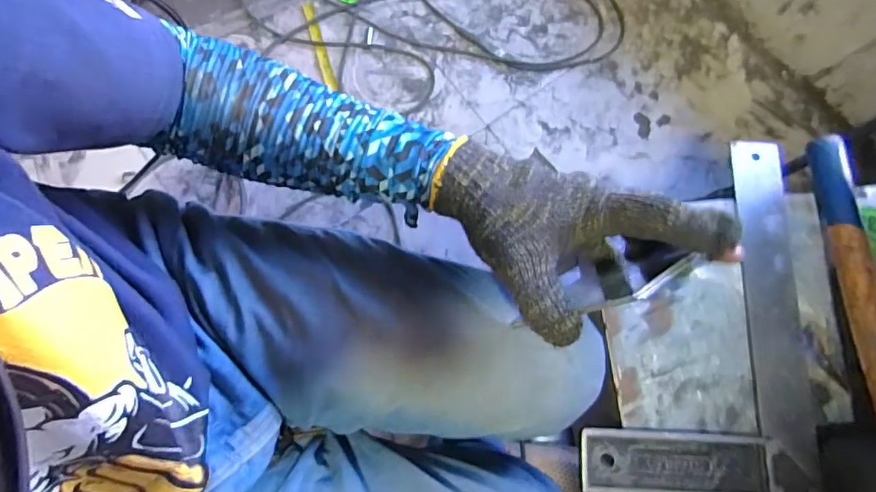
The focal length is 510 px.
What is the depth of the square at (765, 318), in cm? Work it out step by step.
Edges: (740, 141), (738, 491)
Real span ~ 29.7 cm
Span in the image = sqrt((740 - 738)**2 + (491 - 141)**2) = 350 px
Distance = focal length * real span / span in the image = 510 * 29.7 / 350 = 43.3 cm
